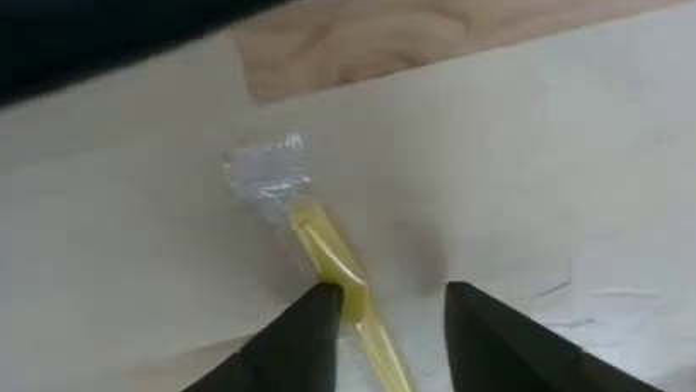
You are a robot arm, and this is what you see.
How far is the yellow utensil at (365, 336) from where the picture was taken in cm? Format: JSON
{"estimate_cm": 11.2}

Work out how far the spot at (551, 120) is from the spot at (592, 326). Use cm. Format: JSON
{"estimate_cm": 5.2}

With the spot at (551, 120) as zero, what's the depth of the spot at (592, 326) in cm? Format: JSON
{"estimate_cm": 2.3}

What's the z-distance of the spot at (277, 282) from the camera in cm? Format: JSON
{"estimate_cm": 10.2}

